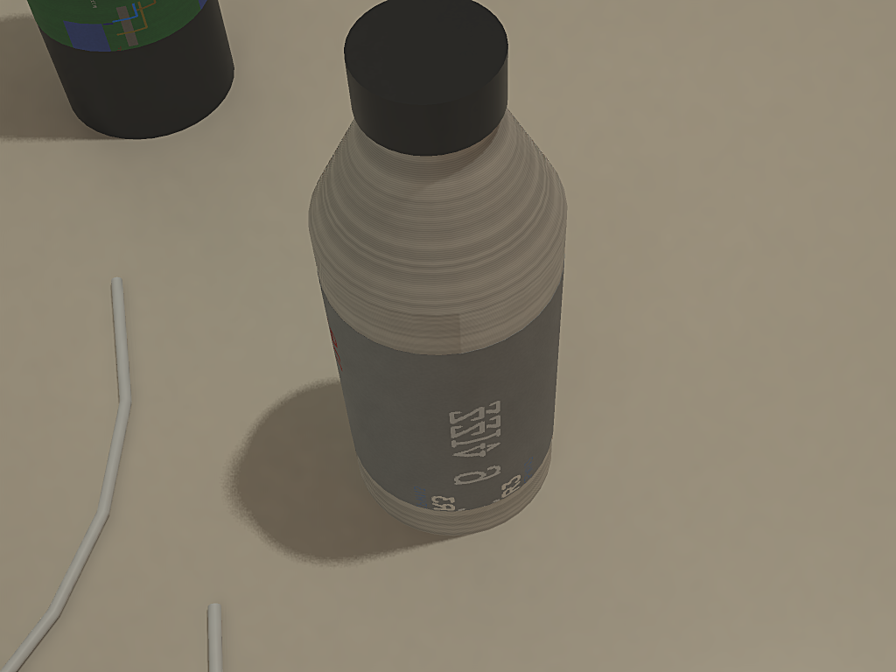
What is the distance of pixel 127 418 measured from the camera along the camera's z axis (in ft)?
1.137

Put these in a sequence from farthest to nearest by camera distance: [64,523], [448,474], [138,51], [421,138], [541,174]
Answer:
[138,51] → [64,523] → [448,474] → [541,174] → [421,138]

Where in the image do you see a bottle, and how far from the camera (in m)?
(441, 269), 0.234 m

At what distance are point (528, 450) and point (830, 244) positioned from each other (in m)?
0.137

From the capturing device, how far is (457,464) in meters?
0.291

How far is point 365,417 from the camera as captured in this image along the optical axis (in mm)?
289

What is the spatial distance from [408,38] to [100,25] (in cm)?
18.8

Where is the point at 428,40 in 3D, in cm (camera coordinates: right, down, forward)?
(-0.4, -5.4, 21.8)

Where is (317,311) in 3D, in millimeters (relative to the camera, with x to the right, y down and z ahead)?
(-40, -7, 368)

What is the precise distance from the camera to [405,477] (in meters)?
0.301

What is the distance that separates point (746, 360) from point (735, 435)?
2.6 cm

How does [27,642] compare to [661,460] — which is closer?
[27,642]

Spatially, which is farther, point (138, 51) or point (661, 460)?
point (138, 51)

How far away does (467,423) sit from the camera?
27.5cm

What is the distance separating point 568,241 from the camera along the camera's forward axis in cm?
38.0

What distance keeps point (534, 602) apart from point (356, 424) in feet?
0.220

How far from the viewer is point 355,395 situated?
28.4 cm

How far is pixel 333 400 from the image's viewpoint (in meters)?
0.350
